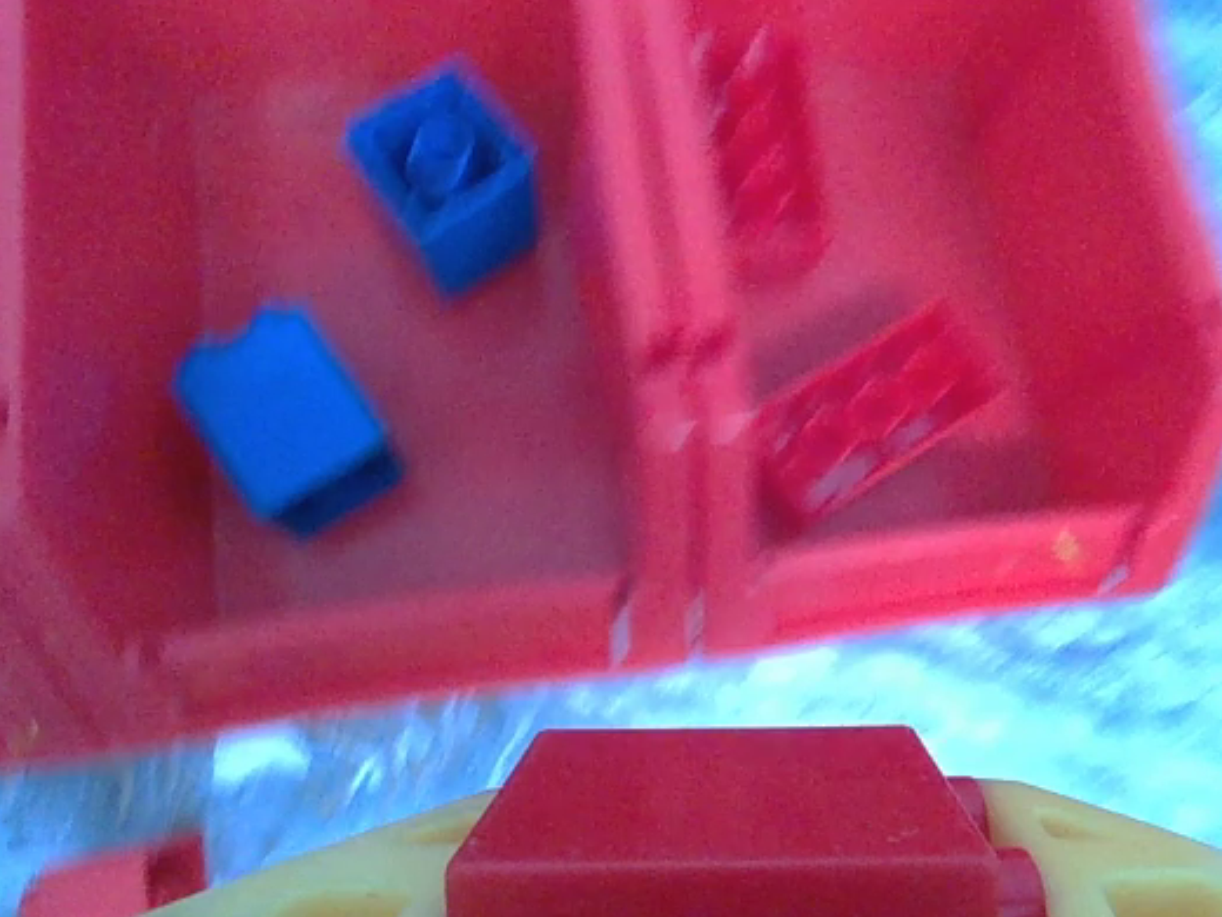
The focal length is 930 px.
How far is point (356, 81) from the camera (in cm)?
25.1
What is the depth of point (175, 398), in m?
0.21
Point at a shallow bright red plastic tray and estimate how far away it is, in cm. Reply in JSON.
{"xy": [910, 577], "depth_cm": 21.0}
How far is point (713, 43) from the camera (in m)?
0.25
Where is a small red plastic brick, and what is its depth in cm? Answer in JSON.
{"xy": [720, 871], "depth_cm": 5.8}
